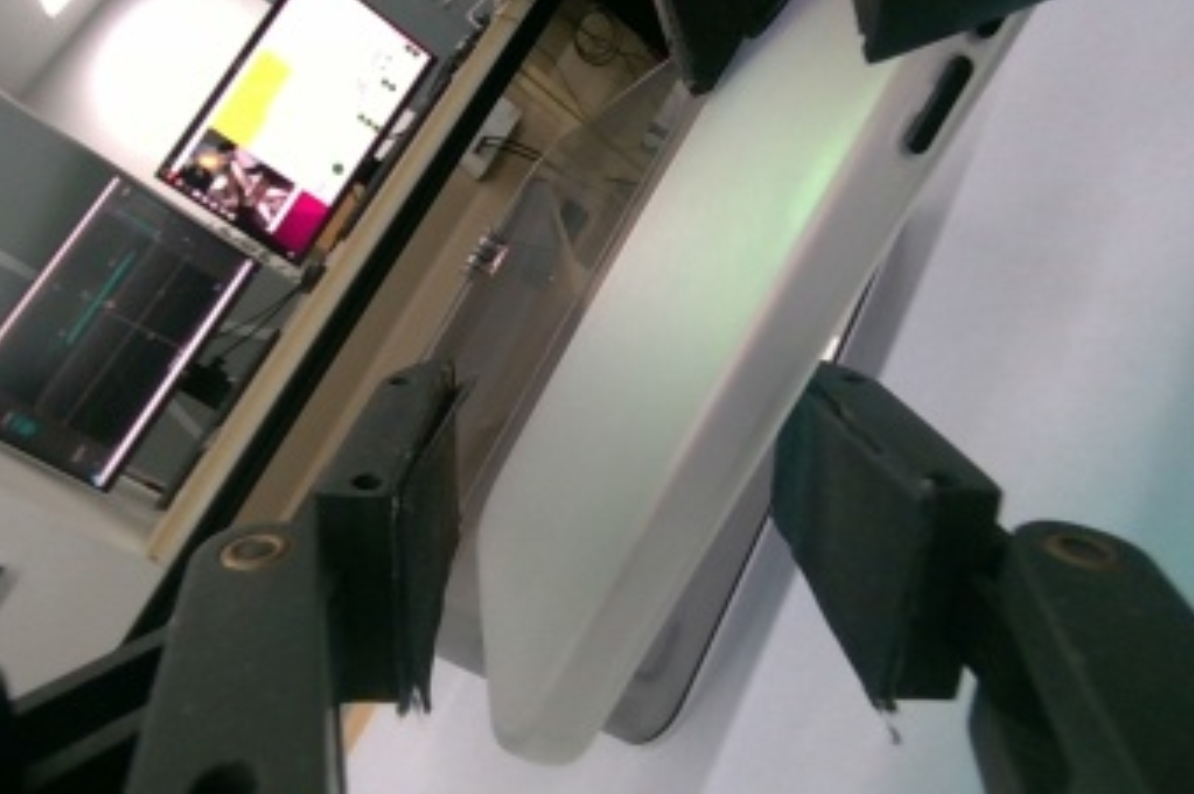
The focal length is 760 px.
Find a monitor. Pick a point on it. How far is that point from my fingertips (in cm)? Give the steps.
Where the fingertips would meet: at (606, 425), depth: about 11.4 cm
Monitor: at (320, 82), depth: about 173.6 cm
Ahead = object depth - fingertip depth = 173.6 - 11.4 = 162.2 cm
Right of the fingertips: about -51.8 cm
Down from the fingertips: about -68.0 cm
Distance = sqrt(ahead^2 + right^2 + down^2) = sqrt(162.2^2 + (-51.8)^2 + (-68.0)^2) = 183.3 cm
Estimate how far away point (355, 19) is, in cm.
174.9
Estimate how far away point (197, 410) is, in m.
2.05
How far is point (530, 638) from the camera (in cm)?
10.8
